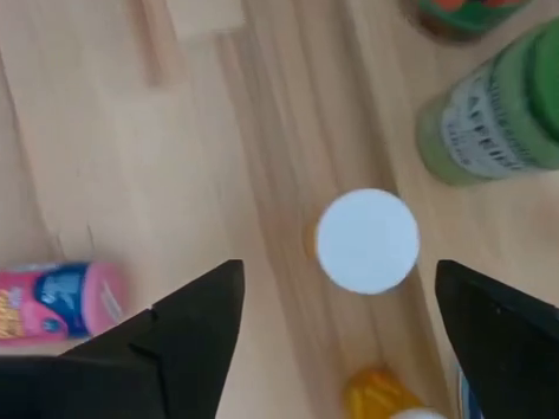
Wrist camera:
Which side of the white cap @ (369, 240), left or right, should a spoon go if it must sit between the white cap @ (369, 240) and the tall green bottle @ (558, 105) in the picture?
Right.
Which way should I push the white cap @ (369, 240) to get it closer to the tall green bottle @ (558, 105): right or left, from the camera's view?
Right.
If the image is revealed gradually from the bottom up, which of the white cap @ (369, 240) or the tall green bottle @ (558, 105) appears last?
The tall green bottle.
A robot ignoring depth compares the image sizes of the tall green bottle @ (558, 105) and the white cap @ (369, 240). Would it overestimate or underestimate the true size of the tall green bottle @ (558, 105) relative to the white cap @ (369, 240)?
Overestimate.
